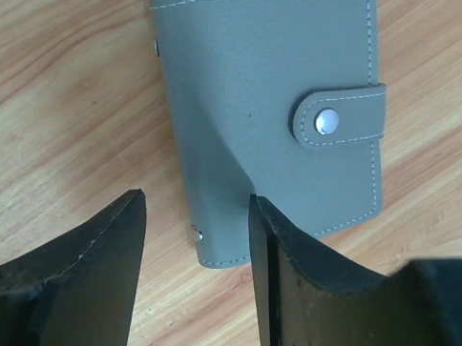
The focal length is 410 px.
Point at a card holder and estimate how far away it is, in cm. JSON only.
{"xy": [267, 49], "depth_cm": 13.8}
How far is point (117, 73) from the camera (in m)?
0.145
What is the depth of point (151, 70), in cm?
14.8
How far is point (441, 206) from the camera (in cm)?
20.7
